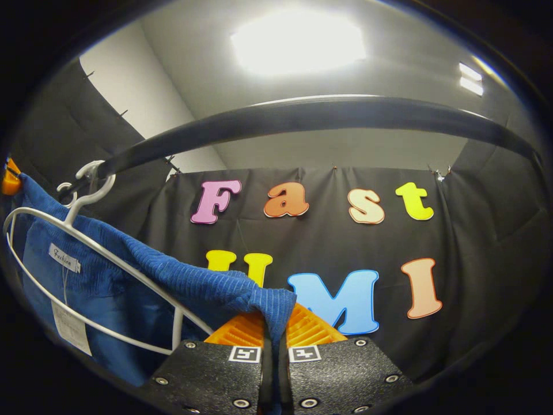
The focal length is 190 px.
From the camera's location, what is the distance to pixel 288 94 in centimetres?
166.3

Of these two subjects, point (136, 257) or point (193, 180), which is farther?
point (193, 180)

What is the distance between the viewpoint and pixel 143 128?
4.531 ft

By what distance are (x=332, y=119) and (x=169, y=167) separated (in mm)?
1477

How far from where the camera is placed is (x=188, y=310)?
0.114m

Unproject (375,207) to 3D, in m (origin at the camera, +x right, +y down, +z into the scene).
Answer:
(0.468, -0.001, 0.789)

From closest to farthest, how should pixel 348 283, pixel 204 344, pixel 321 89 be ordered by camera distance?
pixel 204 344 → pixel 348 283 → pixel 321 89

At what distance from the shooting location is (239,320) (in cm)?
9.8

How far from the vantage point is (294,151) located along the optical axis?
2418mm

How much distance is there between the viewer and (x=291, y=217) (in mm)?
863

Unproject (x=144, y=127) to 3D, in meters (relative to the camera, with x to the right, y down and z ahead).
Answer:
(-1.349, -0.951, 1.392)

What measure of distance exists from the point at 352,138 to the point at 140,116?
243.7cm

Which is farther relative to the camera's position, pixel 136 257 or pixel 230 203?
pixel 230 203

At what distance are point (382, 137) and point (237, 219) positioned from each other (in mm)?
2085

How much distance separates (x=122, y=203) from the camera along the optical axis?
0.815 meters

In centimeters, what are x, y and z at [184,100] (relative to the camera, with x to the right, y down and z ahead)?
(-116.0, -155.0, 177.0)

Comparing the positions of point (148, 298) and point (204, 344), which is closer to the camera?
point (204, 344)

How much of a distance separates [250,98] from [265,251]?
189.6 cm

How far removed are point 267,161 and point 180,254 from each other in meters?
2.098

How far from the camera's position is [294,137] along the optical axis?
219.5cm

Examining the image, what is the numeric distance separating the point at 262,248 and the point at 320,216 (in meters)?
0.306

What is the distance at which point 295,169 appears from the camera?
1079 millimetres

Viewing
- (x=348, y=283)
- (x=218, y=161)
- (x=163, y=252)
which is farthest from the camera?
(x=218, y=161)
